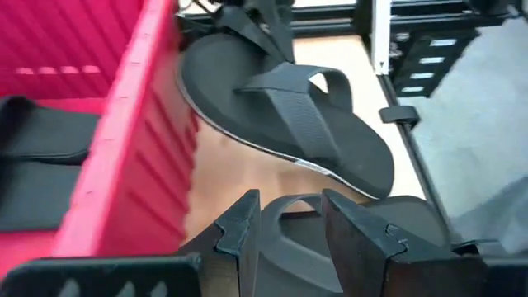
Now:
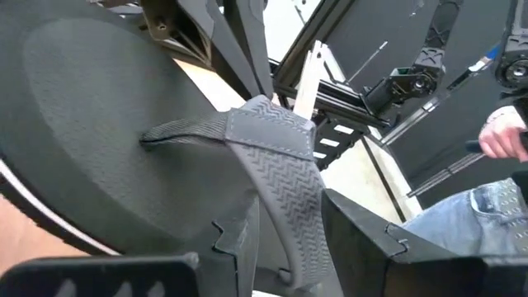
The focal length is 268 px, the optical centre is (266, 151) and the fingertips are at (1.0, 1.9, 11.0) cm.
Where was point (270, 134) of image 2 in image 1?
[283, 81]
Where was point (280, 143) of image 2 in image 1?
[289, 86]
